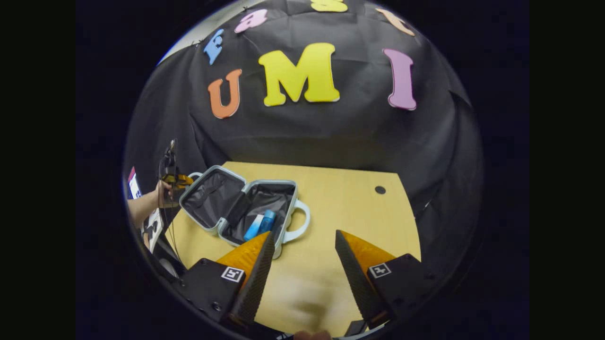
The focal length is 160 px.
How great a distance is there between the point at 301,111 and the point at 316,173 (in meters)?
0.363

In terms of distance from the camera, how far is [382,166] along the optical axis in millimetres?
751

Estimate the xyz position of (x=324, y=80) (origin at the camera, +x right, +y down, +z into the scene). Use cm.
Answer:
(10.9, -52.5, 54.6)

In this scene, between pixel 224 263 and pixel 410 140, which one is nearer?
pixel 224 263

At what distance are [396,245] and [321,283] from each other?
0.270 metres

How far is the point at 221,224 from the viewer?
47.5 centimetres

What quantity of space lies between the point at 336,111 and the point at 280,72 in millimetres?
353

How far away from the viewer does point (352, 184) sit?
26.83 inches

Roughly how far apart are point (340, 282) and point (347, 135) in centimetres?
68.8

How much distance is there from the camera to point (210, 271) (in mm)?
71

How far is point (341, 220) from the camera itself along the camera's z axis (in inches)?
20.56

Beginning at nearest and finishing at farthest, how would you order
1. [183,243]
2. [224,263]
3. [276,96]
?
[224,263], [183,243], [276,96]

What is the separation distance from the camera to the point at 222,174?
67.7 centimetres

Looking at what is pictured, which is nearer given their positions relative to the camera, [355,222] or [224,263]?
[224,263]

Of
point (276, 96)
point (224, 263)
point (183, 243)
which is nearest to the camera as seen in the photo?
point (224, 263)

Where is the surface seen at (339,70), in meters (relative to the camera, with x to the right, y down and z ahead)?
(0.172, -0.568, 0.489)

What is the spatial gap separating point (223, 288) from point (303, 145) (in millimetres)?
803

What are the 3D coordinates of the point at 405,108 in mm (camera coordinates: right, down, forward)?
(484, -391, 507)

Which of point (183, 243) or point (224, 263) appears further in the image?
point (183, 243)

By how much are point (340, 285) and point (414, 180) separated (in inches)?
30.83

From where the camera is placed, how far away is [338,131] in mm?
696

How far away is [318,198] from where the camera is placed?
630 mm

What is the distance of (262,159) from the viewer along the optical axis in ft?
3.096
